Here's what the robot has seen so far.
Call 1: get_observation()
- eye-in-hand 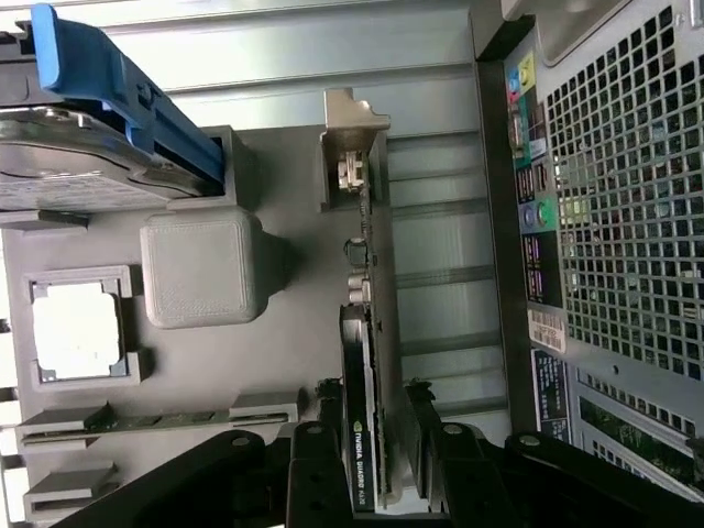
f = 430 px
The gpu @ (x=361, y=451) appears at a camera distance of 7.0 in.
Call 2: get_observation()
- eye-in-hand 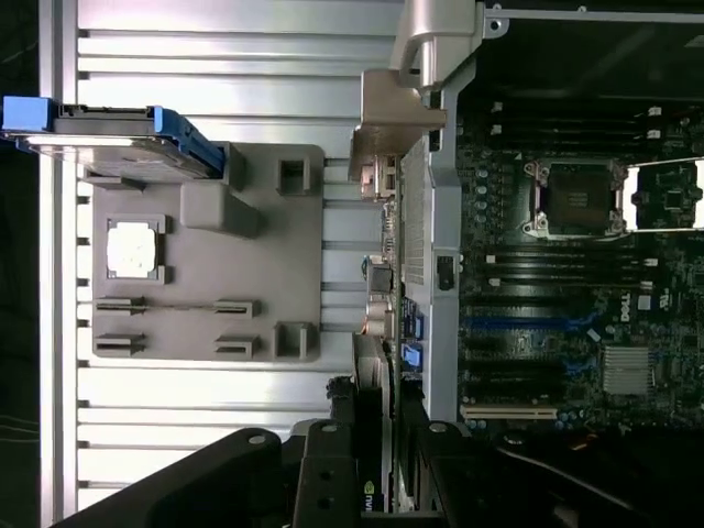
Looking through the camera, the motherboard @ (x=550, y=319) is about 15.8 in away.
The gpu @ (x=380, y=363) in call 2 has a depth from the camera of 5.7 in.
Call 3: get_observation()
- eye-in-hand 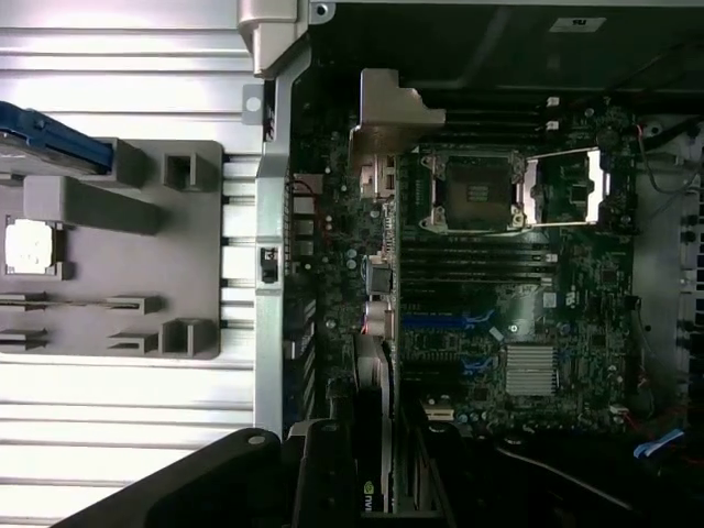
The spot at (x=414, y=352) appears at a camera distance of 15.5 in.
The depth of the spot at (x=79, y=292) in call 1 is 9.1 in.
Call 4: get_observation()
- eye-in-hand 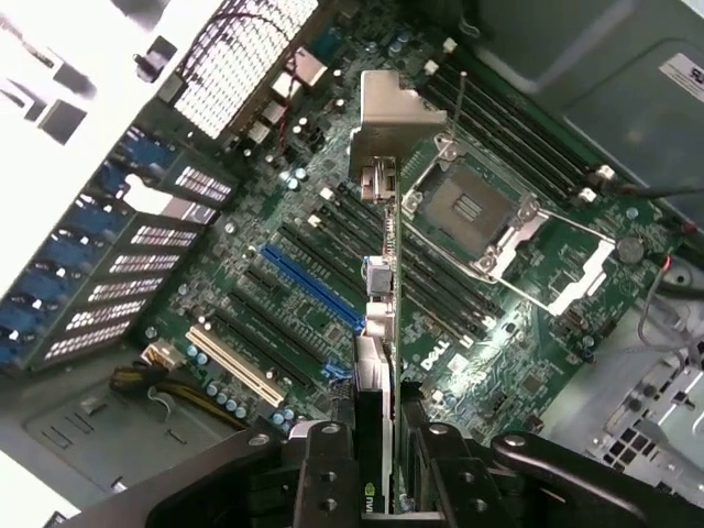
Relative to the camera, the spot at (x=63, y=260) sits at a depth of 8.2 in.
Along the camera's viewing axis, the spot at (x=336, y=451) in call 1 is 3.7 in out.
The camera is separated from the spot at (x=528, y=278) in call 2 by 15.7 in.
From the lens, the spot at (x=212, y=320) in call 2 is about 16.2 in away.
